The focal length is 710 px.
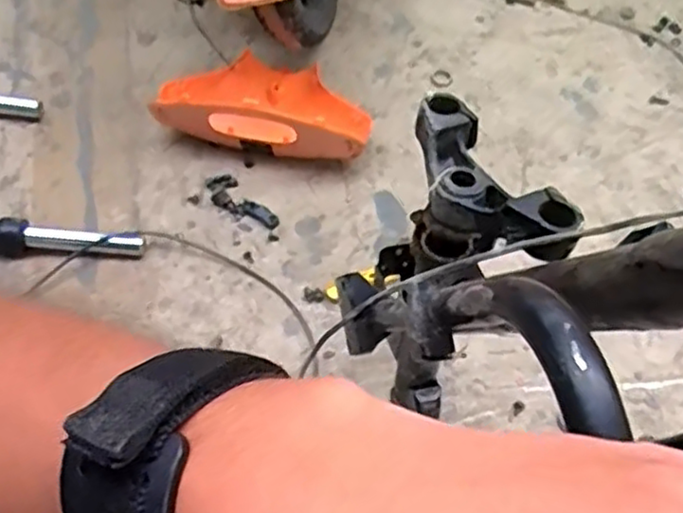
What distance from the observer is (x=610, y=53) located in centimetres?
111.6

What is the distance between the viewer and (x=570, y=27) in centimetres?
114.7

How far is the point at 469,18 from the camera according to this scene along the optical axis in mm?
1135

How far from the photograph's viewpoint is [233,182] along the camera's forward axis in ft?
3.07

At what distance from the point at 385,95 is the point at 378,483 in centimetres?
94.7

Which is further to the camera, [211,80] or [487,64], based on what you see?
[487,64]

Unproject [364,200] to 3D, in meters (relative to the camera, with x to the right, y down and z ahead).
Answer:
(0.030, -0.074, 0.933)

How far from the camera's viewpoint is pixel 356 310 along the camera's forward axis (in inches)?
17.06

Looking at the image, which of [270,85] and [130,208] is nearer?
[130,208]

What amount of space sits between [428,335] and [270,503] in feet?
0.59

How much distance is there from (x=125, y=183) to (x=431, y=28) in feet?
1.75

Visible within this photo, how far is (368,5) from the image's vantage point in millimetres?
1110

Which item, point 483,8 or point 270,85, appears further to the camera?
point 483,8

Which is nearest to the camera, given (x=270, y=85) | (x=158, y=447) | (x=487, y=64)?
(x=158, y=447)

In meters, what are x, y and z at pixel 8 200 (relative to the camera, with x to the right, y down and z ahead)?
(-0.412, -0.069, 0.880)

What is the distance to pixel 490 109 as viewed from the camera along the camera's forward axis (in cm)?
104.4

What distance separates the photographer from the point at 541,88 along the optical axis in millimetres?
1062

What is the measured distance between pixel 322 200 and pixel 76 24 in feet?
1.47

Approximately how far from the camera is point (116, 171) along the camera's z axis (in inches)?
36.03

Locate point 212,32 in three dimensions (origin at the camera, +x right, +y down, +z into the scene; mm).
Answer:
(-194, -336, 1071)

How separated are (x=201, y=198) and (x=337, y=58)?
1.036 ft

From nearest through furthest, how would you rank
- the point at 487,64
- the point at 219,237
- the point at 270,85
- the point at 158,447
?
the point at 158,447 → the point at 219,237 → the point at 270,85 → the point at 487,64

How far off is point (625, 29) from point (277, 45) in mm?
568
